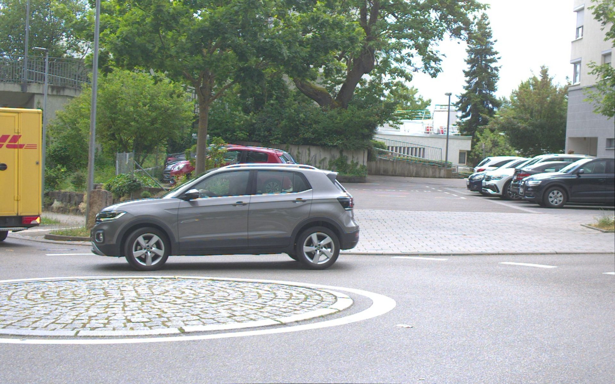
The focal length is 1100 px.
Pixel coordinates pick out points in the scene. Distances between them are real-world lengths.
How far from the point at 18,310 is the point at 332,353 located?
384cm

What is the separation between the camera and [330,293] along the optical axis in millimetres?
12972

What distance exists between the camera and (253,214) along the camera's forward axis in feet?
53.3

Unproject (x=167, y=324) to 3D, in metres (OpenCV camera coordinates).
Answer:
(-1.29, 1.26, 10.22)

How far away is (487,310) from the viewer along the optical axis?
464 inches

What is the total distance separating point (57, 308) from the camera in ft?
36.7

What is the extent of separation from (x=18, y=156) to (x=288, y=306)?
36.4ft

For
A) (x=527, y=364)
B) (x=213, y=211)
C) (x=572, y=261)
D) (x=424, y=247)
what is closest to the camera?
(x=527, y=364)

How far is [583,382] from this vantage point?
797 centimetres

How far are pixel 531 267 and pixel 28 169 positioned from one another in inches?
390

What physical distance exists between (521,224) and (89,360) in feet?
58.9

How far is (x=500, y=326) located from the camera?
10.6 meters

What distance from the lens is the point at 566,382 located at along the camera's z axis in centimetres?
788

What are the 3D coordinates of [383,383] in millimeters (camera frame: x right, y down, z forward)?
(557, 1379, 7794)

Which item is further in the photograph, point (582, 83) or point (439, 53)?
point (582, 83)

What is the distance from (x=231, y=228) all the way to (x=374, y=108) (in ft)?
122

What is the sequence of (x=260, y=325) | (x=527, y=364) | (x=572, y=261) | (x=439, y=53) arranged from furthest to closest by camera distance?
1. (x=439, y=53)
2. (x=572, y=261)
3. (x=260, y=325)
4. (x=527, y=364)

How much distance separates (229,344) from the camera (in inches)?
370

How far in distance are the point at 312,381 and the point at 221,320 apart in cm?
288

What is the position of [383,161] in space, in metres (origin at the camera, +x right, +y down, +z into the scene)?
(4.00, -1.37, 55.99)

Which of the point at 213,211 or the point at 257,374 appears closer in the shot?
the point at 257,374

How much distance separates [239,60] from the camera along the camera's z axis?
28.2 meters

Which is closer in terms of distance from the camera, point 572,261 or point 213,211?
point 213,211
